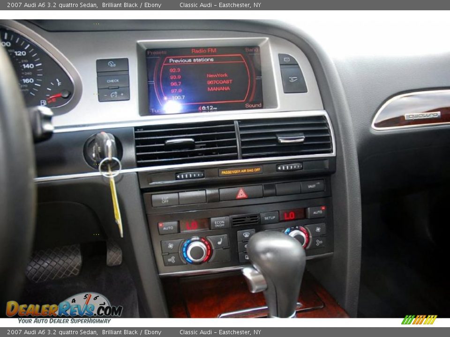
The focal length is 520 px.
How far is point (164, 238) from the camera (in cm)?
69.3
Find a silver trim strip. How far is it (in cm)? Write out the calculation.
Pixel: (210, 164)
Edge pixels: (34, 180), (332, 128)
Apparent span = √((332 - 34)² + (180 - 128)²) = 303 px
Physical span ≈ 40.3 cm
Depth = focal length · physical span / apparent span = 520 · 40.3 / 303 = 69.2 cm
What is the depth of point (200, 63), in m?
0.727
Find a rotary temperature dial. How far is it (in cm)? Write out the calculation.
Pixel: (196, 250)
Edge pixels: (181, 252), (212, 249)
Apparent span = √((212 - 181)² + (252 - 249)²) = 31 px
Physical span ≈ 4.0 cm
Depth = focal length · physical span / apparent span = 520 · 4.0 / 31 = 67.1 cm
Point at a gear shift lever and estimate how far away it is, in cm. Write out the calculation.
Pixel: (276, 271)
Edge pixels: (268, 230), (284, 317)
Apparent span = √((284 - 268)² + (317 - 230)²) = 88 px
Physical span ≈ 10.3 cm
Depth = focal length · physical span / apparent span = 520 · 10.3 / 88 = 60.9 cm
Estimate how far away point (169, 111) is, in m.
0.716
